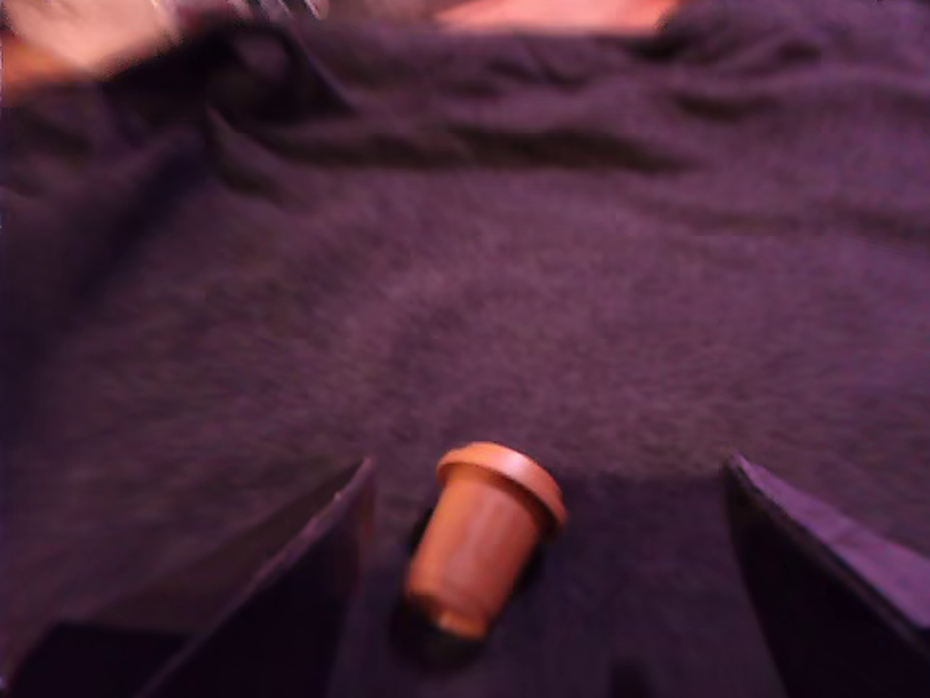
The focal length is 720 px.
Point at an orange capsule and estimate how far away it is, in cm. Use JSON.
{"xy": [483, 535], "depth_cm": 14.8}
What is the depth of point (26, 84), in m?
0.29
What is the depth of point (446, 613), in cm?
14.5
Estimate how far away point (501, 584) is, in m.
0.15
